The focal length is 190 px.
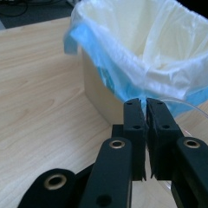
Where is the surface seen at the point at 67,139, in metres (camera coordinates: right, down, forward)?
(-0.052, 0.052, 0.280)

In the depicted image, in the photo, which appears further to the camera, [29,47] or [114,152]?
[29,47]

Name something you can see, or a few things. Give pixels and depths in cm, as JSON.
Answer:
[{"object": "crinkled white bag", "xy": [157, 39], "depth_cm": 31.3}]

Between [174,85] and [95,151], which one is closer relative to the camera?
[174,85]

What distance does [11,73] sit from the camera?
0.356 m

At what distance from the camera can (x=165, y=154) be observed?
7.9 centimetres

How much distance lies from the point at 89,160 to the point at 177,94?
15.5 cm

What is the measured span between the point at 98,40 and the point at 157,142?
132mm

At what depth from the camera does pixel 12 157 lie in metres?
0.259

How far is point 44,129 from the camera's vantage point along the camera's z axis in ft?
0.946

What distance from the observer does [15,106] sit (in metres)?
0.311

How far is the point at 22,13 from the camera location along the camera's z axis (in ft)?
5.735

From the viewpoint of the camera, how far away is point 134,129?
0.080m

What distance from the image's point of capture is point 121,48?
179mm

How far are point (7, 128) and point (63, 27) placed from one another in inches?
11.52

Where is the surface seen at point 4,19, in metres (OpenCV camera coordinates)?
(-0.822, -0.706, 1.659)

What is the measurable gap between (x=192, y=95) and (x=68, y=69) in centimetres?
24.0

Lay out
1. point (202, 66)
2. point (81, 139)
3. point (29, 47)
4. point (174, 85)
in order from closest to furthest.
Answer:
point (174, 85)
point (202, 66)
point (81, 139)
point (29, 47)
